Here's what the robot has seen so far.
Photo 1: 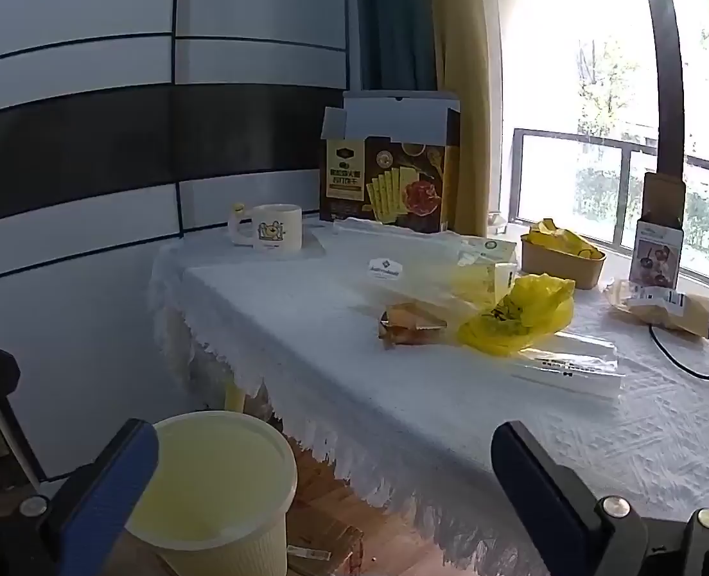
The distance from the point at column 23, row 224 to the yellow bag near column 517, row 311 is 93 centimetres.
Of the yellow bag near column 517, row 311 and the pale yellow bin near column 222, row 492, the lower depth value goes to the yellow bag.
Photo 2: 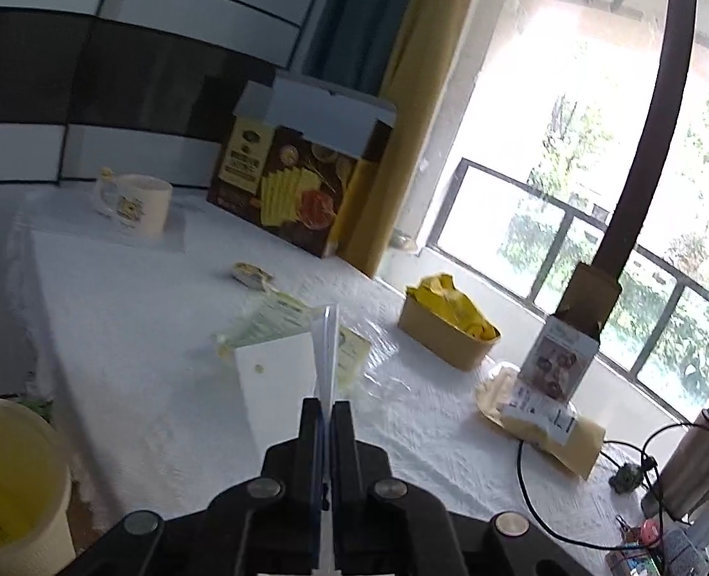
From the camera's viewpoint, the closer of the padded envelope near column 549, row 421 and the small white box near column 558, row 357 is the padded envelope.
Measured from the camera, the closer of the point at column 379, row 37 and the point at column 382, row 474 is the point at column 382, row 474.
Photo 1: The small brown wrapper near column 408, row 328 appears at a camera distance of 40 centimetres.
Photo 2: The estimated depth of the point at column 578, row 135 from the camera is 193 centimetres.
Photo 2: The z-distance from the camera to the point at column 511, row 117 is 220 centimetres.
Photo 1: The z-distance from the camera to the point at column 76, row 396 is 80 centimetres.
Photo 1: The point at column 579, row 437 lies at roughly 27 centimetres from the camera.
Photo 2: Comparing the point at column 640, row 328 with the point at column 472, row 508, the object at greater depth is the point at column 640, row 328.
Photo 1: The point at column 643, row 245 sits 54 centimetres from the camera.
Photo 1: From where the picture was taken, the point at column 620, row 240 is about 195 centimetres away.
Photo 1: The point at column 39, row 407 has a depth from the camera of 74 centimetres.
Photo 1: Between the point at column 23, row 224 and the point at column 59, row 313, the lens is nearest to the point at column 23, row 224.
